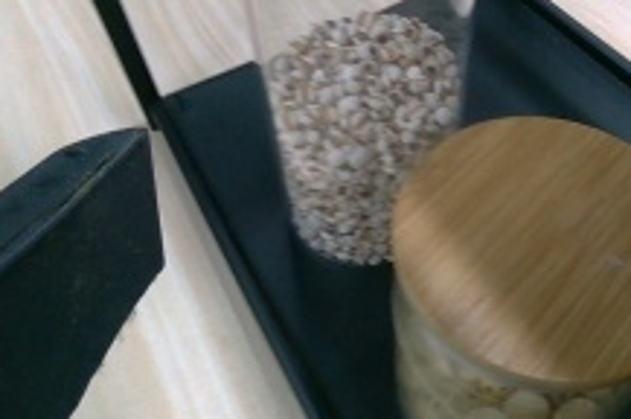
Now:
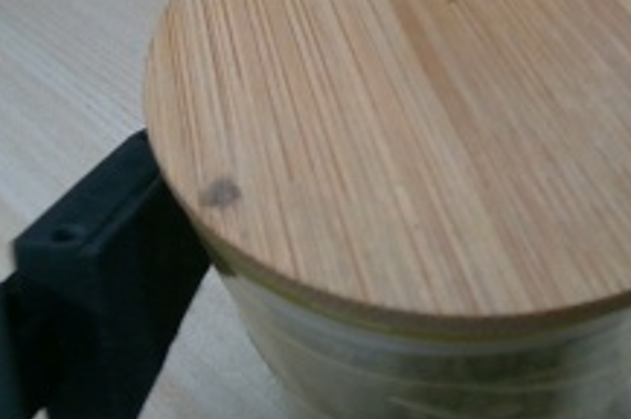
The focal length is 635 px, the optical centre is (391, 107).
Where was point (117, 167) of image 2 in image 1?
on the gripper
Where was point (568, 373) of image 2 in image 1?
on the gripper
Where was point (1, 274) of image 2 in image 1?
out of view
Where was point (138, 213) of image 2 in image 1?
on the gripper
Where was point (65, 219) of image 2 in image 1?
on the gripper
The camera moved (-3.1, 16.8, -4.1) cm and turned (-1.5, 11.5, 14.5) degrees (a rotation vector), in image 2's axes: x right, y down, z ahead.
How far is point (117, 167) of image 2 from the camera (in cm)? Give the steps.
Same point in image 1: it moves with the camera, so can't triangulate
Depth by eye ≈ 7.7 cm
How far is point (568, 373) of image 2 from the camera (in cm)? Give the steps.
Same point in image 1: it moves with the camera, so can't triangulate
Depth by eye ≈ 6.3 cm
